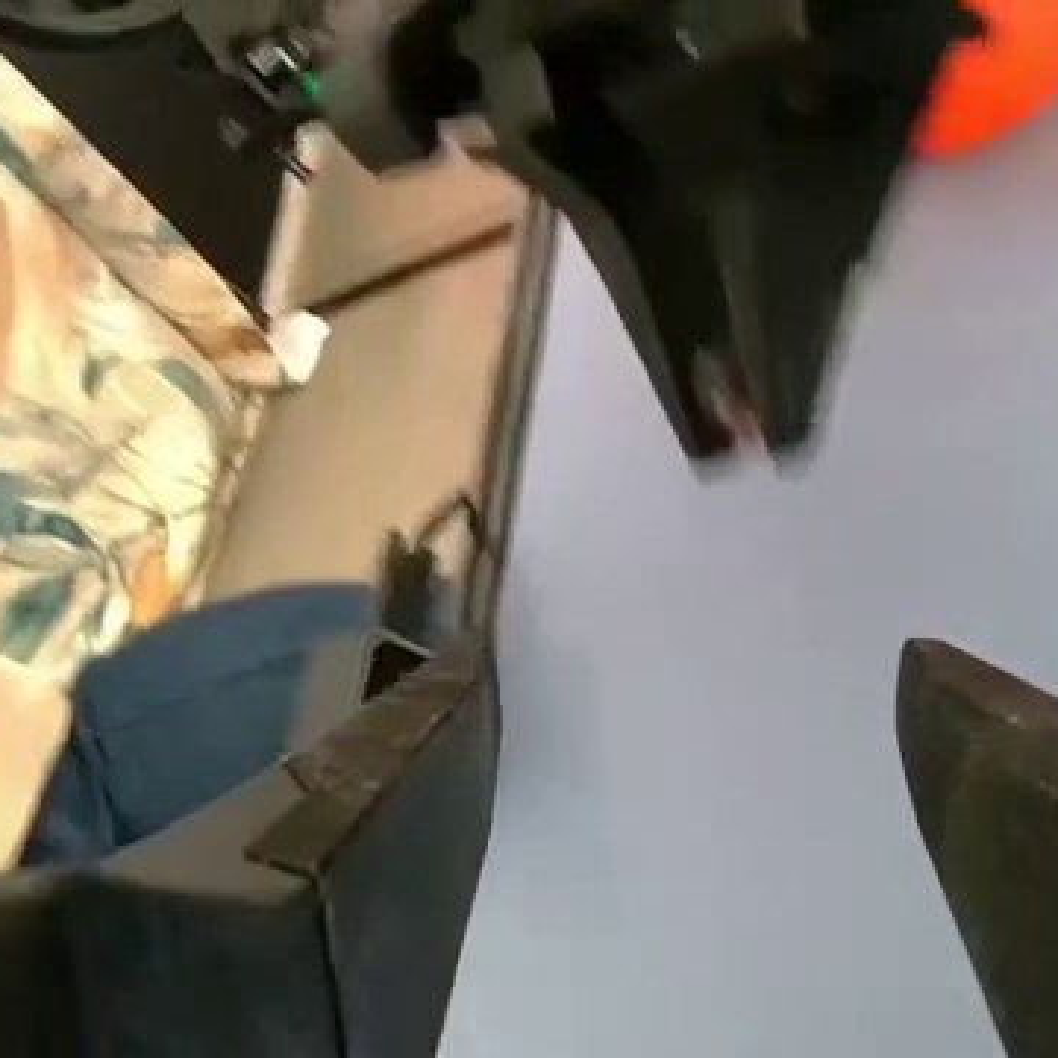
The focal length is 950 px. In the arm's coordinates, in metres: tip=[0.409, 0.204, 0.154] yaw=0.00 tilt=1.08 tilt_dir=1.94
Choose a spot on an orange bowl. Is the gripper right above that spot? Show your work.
Orange bowl: at (1012, 72)
Going straight down, the gripper lands at: (1021, 928)
Error right in the picture ~ 0.061 m
Error up in the picture ~ 0.235 m
Picture right, in the arm's axes = (cos(yaw), sin(yaw)) = (cos(0.00), sin(0.00)) = (1.000, 0.000)
Picture up, in the arm's axes = (-sin(yaw), cos(yaw)) = (0.000, 1.000)
Move = error right * picture right + error up * picture up = 0.061 * (1.000, 0.000) + 0.235 * (0.000, 1.000) = (0.061, 0.235) m
Goal = tip + move = (0.409, 0.204) + (0.061, 0.235) = (0.470, 0.439) m
Length of the move = sqrt(0.061**2 + 0.235**2) = 0.243 m
Lined up (within 0.02 m)? 0.243 >= 0.02, so no
